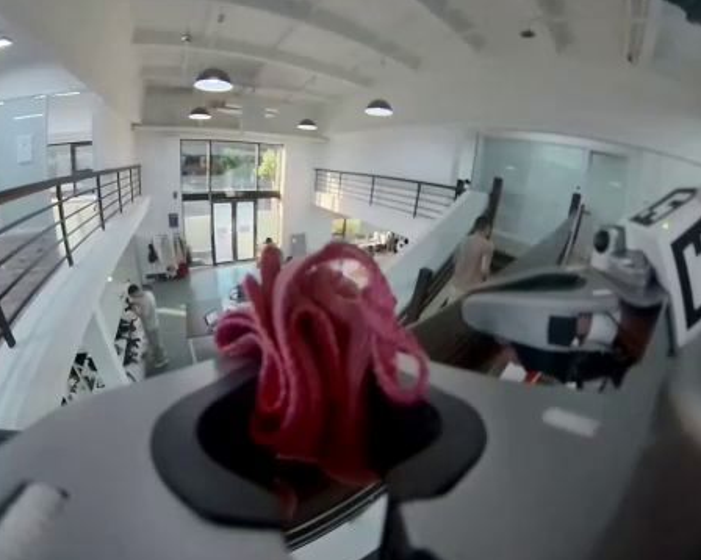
Q: How far back from the point at (357, 39) is the point at (182, 108) along the optical axis? Report lengths in metres. Use a full sentence.
A: Relative to the point at (357, 39), the point at (182, 108) is further back by 1.4 m.
Q: How far back from the point at (89, 230) is the point at (143, 343) along the optical axis? Report lengths in metres. Use a full sentence.
A: Relative to the point at (89, 230), the point at (143, 343) is further back by 1.4 m.
Q: How far back from the point at (216, 71) is the point at (418, 94) along the optical axis? Report lengths in metres. Use a full sentence.
A: Relative to the point at (216, 71), the point at (418, 94) is further back by 2.3 m.
Q: Does the point at (127, 355) fall at a range of less than 6 m from the camera? Write 1 for yes and 0 for no.
A: 1
